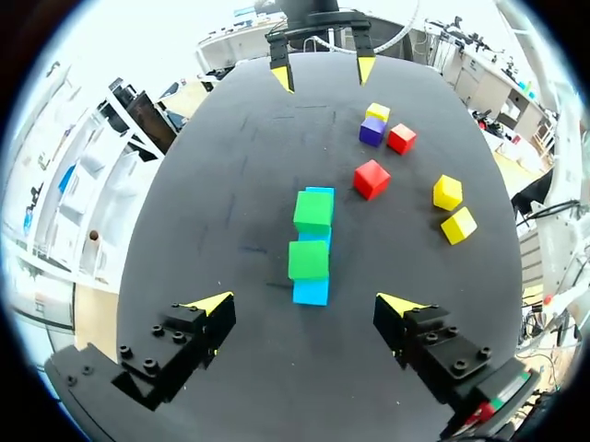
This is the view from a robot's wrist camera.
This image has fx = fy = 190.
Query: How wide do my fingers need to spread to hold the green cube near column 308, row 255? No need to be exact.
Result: Best guess: 3 cm.
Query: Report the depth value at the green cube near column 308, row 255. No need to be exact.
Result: It's about 15 cm away.
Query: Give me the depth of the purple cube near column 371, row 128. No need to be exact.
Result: The depth is 23 cm.
